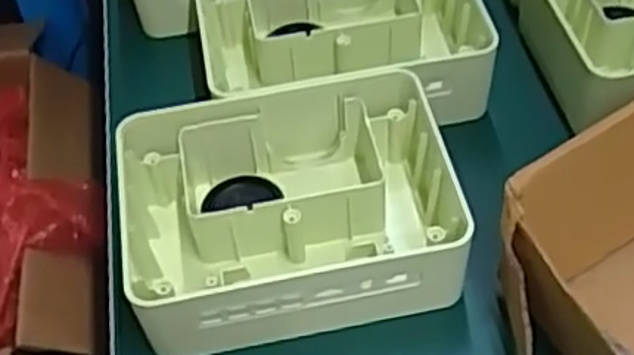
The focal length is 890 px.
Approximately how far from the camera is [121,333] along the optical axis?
14.52 inches

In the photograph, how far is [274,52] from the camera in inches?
18.35

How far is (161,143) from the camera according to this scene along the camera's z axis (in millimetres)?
407

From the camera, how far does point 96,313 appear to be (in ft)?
3.099

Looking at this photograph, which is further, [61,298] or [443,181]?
[61,298]

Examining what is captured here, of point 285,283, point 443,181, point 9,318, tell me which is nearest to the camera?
point 285,283

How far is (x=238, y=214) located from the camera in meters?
0.385

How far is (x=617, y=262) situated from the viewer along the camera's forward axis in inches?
15.21

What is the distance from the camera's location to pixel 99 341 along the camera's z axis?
0.948 m

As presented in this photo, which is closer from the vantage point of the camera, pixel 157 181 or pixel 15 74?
pixel 157 181

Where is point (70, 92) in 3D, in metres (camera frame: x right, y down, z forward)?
(-0.316, -0.110, 1.143)

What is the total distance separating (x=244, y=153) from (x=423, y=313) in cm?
11.3

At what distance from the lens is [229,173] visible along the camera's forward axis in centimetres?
43.0

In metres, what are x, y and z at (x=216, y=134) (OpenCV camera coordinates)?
(-0.047, -0.020, 0.413)

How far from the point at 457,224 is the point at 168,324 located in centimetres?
12.4

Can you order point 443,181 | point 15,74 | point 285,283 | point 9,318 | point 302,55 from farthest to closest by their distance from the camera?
point 15,74 > point 9,318 > point 302,55 > point 443,181 > point 285,283

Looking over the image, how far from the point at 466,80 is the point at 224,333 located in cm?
16.8

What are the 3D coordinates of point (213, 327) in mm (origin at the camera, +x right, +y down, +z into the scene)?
(-42, 61, 366)

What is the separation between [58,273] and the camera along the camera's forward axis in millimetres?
917

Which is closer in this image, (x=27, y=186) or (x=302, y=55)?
(x=302, y=55)

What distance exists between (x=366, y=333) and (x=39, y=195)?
59.2cm

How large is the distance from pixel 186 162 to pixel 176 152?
0.014 m

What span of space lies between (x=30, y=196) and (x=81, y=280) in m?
0.104
